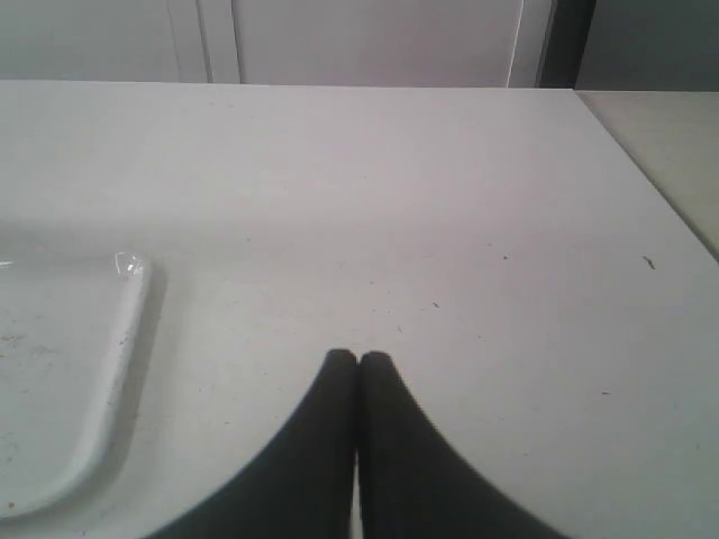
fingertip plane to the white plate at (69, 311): 22.6 centimetres
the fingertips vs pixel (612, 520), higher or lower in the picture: higher
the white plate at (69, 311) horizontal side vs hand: left
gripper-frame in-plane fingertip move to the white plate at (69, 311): left by 18.4 centimetres, down by 9.5 centimetres
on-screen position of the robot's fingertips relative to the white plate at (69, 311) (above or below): below
